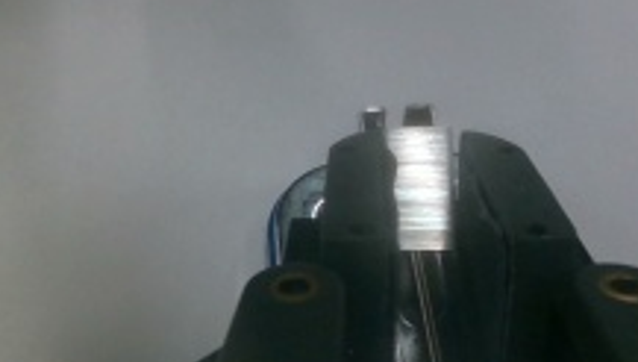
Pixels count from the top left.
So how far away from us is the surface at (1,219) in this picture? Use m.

Approximately 0.163 m.

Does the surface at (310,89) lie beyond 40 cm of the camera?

No

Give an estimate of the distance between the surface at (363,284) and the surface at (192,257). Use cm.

About 8.6 cm.

